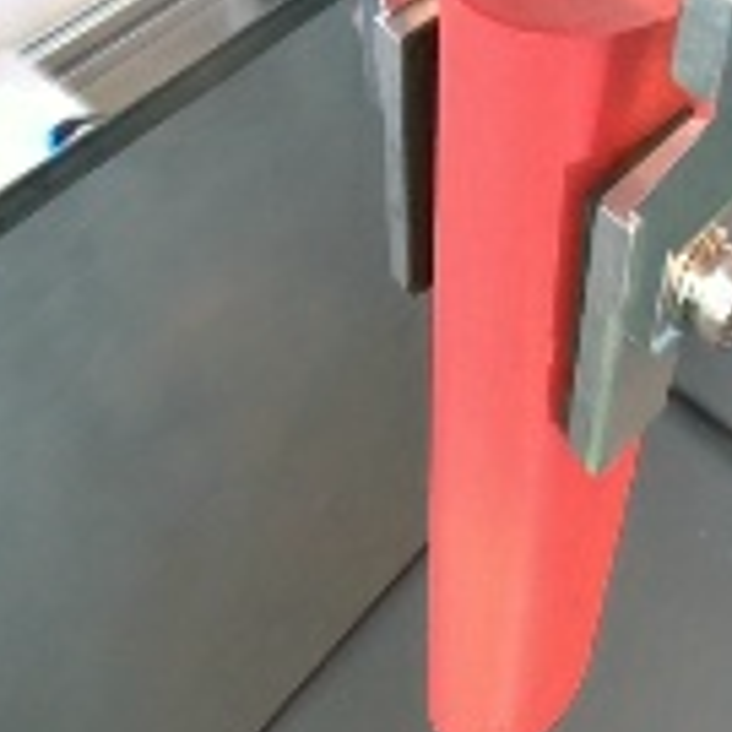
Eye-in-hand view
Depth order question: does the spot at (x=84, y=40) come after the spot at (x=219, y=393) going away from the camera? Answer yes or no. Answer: Yes
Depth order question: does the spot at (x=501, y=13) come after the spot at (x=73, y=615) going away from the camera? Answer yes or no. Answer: No
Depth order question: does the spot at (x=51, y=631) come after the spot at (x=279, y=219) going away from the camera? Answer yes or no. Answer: No
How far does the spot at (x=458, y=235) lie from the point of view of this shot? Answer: 5.6 in
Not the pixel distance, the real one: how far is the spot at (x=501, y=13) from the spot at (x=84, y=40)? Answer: 31.2 in
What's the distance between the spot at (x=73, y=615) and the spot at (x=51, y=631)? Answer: 0.4 in
